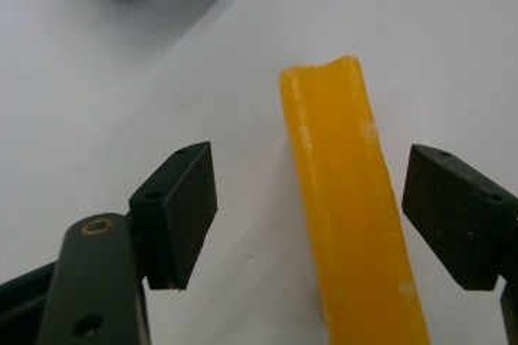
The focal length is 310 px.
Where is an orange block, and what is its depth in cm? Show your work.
Position in the image: (351, 209)
Endpoints: (306, 218), (395, 198)
Span in pixels = sqrt((395 - 306)^2 + (218 - 198)^2) = 91 px
True span: about 3.0 cm
Depth = focal length * true span / span in pixels = 310 * 3.0 / 91 = 10.2 cm
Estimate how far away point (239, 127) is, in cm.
17.7
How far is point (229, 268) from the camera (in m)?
0.162
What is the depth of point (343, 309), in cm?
9.7
